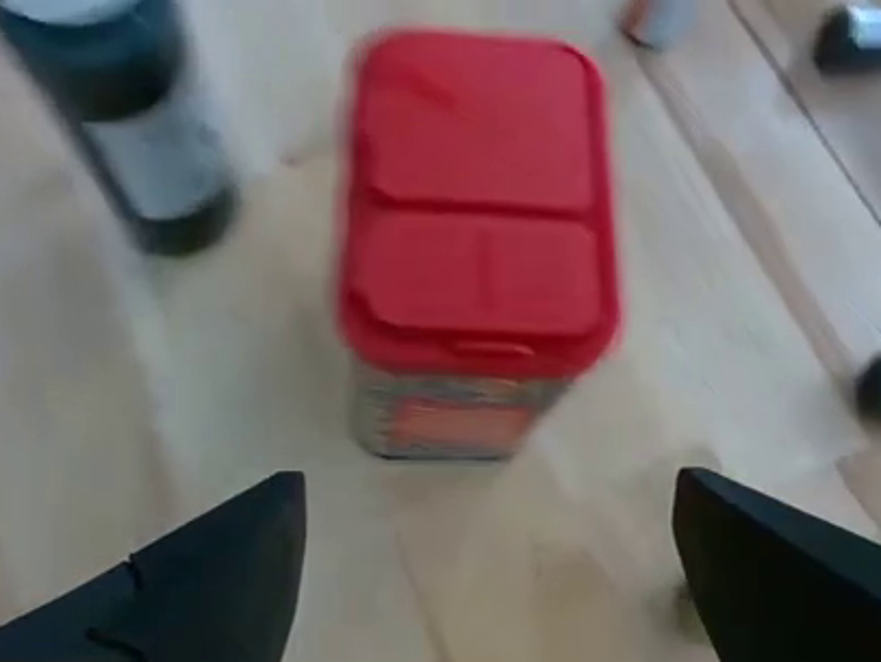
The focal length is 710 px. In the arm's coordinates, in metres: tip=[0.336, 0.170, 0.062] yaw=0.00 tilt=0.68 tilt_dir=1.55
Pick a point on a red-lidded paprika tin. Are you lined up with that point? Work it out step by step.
Red-lidded paprika tin: pixel (478, 226)
Where the gripper would land if lowered straight down: (480, 552)
Error right in the image ~ -0.004 m
Error up in the image ~ 0.044 m
Image right, in the arm's axes = (cos(yaw), sin(yaw)) = (cos(0.00), sin(0.00)) = (1.000, 0.000)
Image up, in the arm's axes = (-sin(yaw), cos(yaw)) = (0.000, 1.000)
Move = error right * image right + error up * image up = -0.004 * (1.000, 0.000) + 0.044 * (0.000, 1.000) = (-0.004, 0.044) m
Target = tip + move = (0.336, 0.170) + (-0.004, 0.044) = (0.332, 0.214) m
Distance to move = sqrt((-0.004)**2 + 0.044**2) = 0.044 m
Lined up (within 0.02 m)? 0.044 >= 0.02, so no
